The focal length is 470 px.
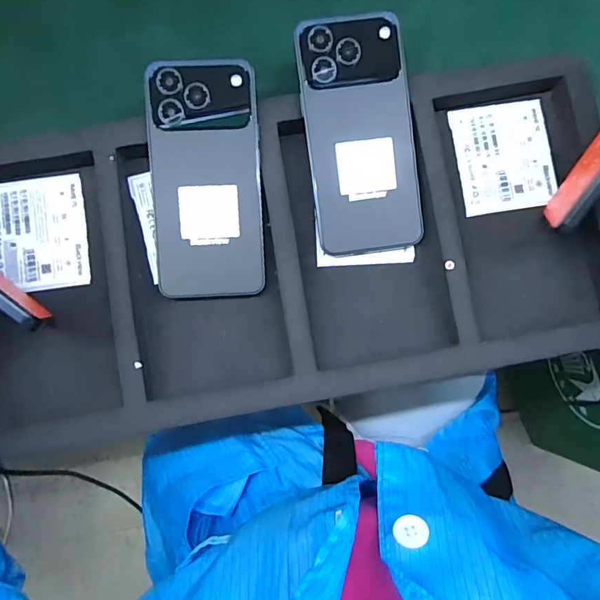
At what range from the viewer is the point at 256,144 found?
0.339 m

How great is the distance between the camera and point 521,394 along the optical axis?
0.997 metres

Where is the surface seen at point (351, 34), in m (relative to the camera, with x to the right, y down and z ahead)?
(0.036, -0.183, 0.333)

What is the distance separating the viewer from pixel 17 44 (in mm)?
391

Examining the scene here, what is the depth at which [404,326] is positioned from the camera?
1.120 feet

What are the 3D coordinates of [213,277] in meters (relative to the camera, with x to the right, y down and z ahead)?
(-0.062, -0.015, 0.338)

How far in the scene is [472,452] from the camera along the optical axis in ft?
1.635

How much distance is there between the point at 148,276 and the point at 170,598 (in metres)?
0.210

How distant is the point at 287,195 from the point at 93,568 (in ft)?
3.091

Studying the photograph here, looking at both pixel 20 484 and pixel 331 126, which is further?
pixel 20 484

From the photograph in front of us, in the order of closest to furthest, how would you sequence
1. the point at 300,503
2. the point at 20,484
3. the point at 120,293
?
the point at 300,503, the point at 120,293, the point at 20,484

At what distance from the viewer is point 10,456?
1.085 ft

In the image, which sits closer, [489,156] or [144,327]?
[144,327]

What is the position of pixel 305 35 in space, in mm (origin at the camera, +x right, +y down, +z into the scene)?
(4, -182, 332)

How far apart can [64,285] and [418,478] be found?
11.27 inches

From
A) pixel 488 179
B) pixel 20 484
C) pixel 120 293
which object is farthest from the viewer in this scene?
pixel 20 484

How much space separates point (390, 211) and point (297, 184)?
72 millimetres

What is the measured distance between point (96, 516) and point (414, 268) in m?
0.918

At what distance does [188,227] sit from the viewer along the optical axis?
1.104 ft

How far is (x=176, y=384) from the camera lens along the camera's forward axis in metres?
0.321

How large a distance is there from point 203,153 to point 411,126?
150 mm

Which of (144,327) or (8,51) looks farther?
(8,51)

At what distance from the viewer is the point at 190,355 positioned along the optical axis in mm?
328
